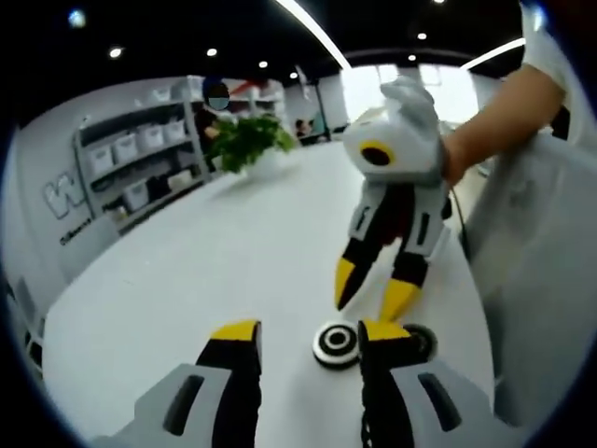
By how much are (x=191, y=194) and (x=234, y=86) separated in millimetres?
3377

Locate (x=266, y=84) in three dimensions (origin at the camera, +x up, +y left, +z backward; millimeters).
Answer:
(3261, 884, -3534)

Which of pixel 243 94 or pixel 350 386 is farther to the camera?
pixel 243 94

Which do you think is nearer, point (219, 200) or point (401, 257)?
point (401, 257)

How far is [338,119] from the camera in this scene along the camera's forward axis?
14.901 ft

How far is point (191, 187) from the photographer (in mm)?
2384

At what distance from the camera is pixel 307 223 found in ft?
1.206

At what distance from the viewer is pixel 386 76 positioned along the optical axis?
3.548m

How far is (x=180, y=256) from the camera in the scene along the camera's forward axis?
1.176ft

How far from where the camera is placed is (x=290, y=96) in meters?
4.381

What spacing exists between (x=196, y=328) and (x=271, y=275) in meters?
0.122

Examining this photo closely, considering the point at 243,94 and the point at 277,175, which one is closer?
the point at 277,175

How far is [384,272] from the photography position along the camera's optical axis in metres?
0.218

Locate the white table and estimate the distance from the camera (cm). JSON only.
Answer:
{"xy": [233, 242], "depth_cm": 36.3}

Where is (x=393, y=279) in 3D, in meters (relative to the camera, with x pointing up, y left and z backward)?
(-0.039, -0.068, -0.139)

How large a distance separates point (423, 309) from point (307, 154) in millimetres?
1238

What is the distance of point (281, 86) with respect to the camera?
3.969 metres

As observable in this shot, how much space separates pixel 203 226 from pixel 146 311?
295mm

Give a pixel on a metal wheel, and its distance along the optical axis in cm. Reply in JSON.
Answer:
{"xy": [336, 343], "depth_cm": 13.4}
